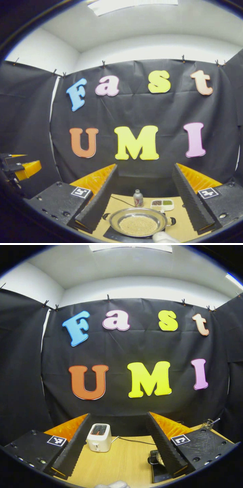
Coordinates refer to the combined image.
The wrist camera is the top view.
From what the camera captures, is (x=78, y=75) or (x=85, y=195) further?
(x=78, y=75)

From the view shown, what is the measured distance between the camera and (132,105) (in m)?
0.923

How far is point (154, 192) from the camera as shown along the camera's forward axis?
0.707m

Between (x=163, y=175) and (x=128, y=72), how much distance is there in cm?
113.8

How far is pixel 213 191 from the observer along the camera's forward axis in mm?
47

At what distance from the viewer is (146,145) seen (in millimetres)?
806

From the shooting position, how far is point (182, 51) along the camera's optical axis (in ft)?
4.320

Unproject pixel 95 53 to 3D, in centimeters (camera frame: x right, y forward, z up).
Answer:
(-72.3, 205.5, 181.7)

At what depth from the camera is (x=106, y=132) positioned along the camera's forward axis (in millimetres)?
914

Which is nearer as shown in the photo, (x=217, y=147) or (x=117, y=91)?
(x=217, y=147)

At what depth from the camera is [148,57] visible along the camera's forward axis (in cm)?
119.0

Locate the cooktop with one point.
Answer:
(112, 233)

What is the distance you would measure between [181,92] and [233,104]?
1.759 feet

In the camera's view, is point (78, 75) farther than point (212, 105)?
Yes

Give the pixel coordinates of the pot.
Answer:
(138, 223)

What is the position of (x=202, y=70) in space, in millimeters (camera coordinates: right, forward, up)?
(785, 762, 619)

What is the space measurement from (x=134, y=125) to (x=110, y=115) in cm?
24.0

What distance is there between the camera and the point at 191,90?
0.769m

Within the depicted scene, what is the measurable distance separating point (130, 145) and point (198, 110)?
25.75 inches
